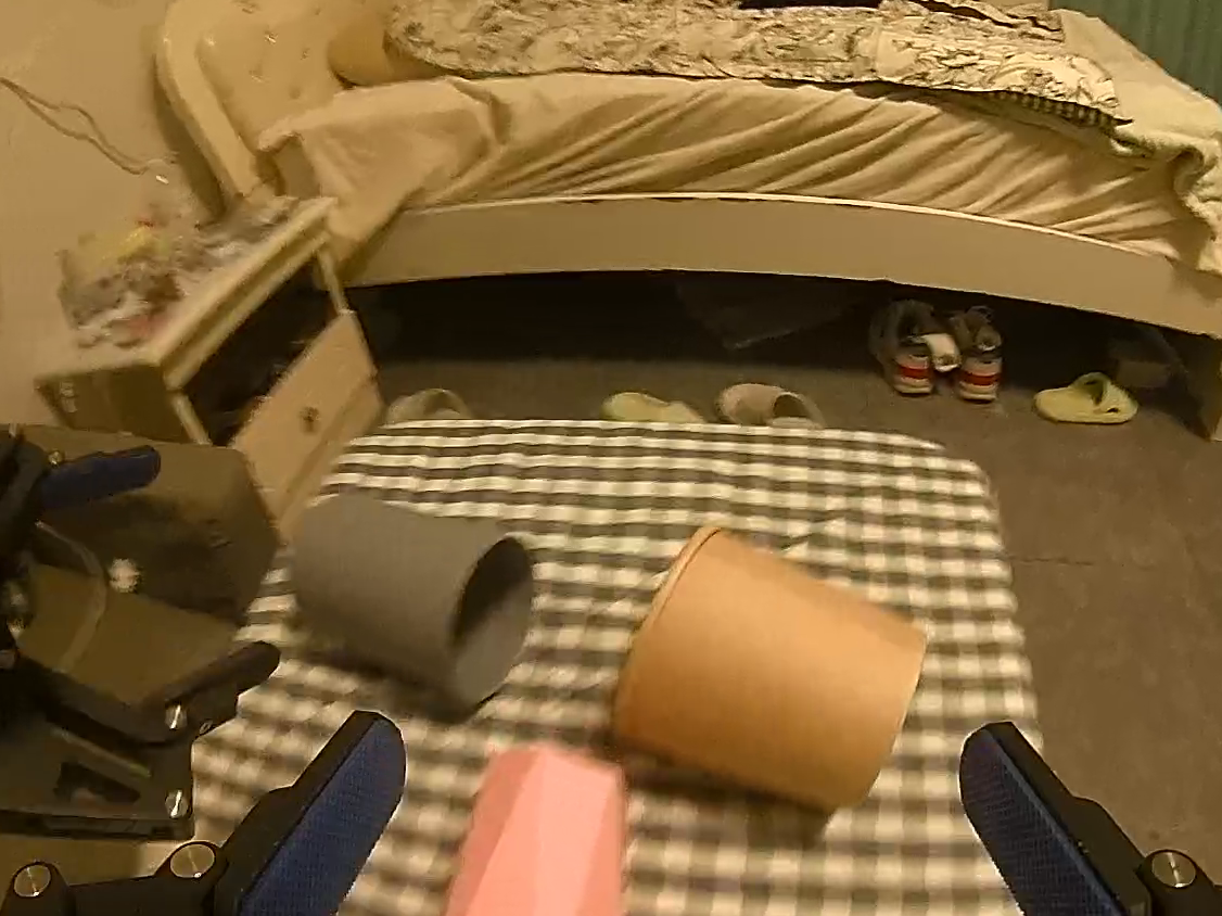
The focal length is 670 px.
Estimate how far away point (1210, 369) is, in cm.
108.3
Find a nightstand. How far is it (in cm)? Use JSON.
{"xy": [261, 364], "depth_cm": 98.7}
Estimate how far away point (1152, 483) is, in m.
1.038
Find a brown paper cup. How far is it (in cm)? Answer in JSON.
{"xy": [767, 677], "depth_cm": 19.9}
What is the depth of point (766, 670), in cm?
20.0
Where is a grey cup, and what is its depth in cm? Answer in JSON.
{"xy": [423, 594], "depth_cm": 23.5}
